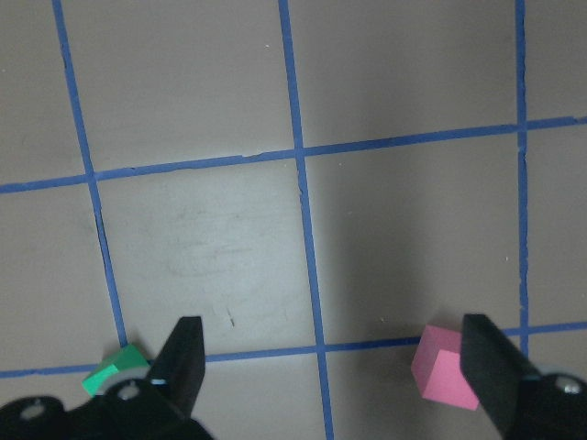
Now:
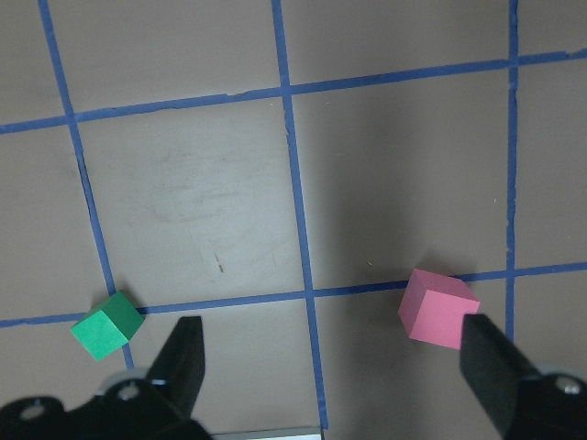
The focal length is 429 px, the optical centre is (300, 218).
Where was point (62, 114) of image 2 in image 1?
[83, 173]
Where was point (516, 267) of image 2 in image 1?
[530, 324]
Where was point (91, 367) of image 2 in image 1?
hidden
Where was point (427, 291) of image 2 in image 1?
[441, 348]
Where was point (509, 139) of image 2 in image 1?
[519, 200]
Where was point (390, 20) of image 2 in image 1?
[401, 86]
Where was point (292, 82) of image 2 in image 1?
[305, 145]
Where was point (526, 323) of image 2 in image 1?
hidden
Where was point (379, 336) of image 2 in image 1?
[390, 393]
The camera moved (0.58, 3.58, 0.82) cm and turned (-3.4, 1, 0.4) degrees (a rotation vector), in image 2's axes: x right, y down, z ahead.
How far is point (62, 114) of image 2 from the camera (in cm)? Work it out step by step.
Match in image 1: (83, 173)
Lens distortion: small
Without the rotation = (83, 173) rotated by (3.4, -1, -0.4) degrees = (71, 148)
Shift in y = 148 - 114 = 34 px
Pixels from centre = 148 - 218 = -70 px
Depth = (focal length * move down - pixels from centre * move ahead) / shift = (429 * 3.58 - (-70) * 0.82) / 34 = (1535.82 - (-57.4)) / 34 = 1593.22 / 34 = 46.9 cm
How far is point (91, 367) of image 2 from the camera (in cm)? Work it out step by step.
Match in image 1: hidden, so can't triangulate
Estimated depth: about 54.9 cm
